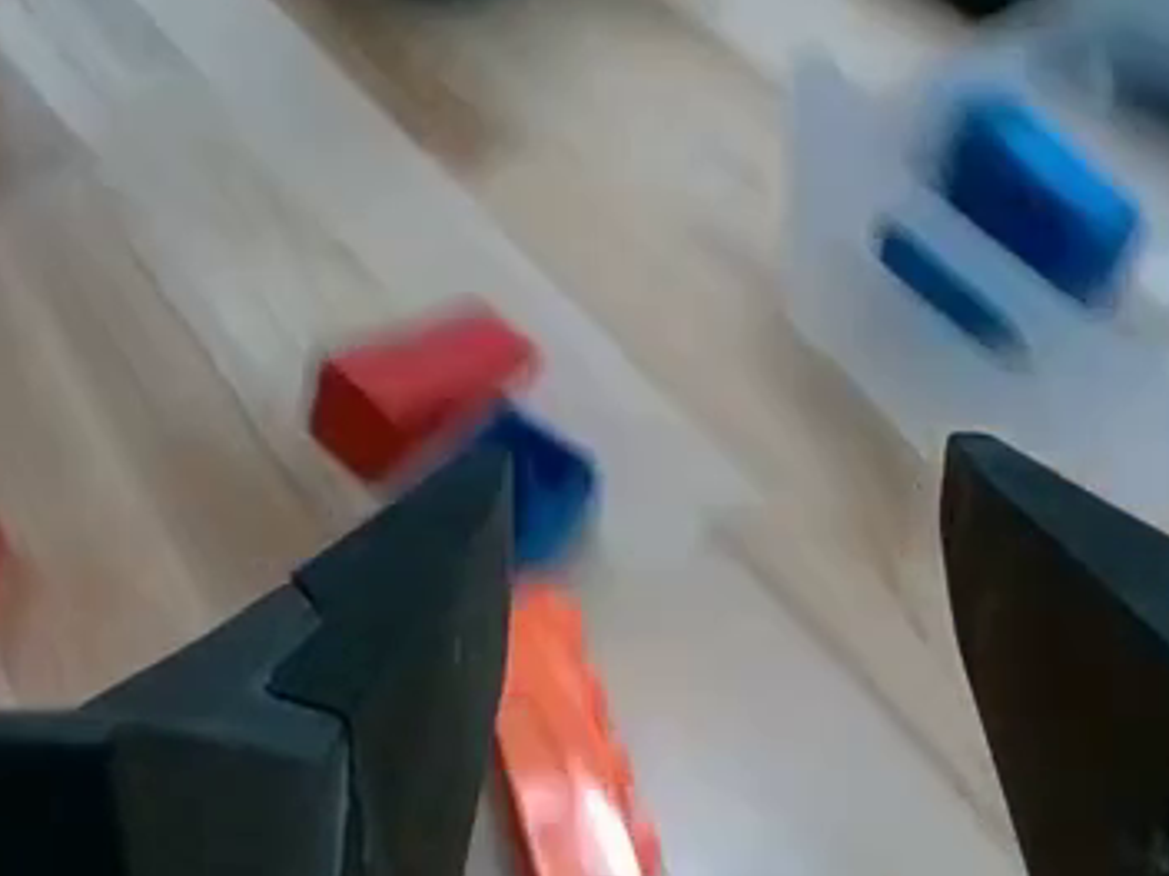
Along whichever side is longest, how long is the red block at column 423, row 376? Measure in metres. Around 0.062 metres.
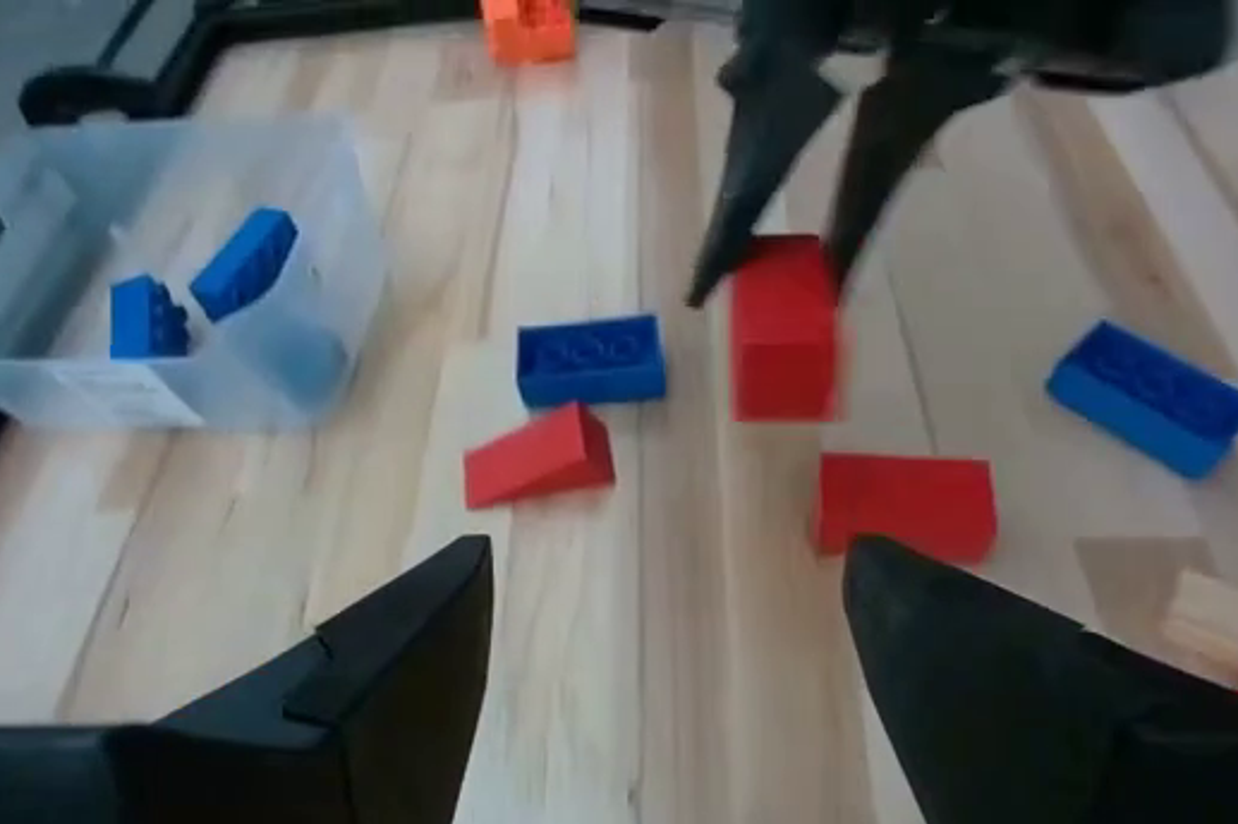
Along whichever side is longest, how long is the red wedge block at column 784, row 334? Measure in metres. Around 0.059 metres.
